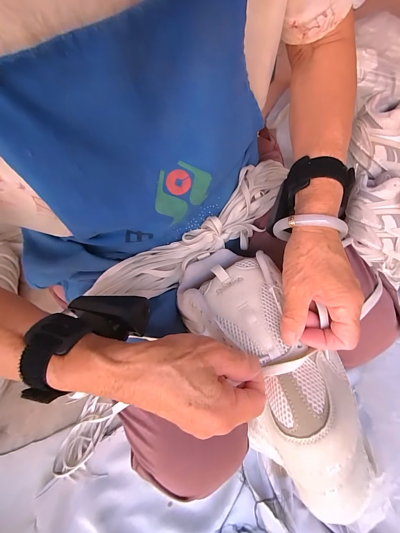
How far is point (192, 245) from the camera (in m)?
0.314
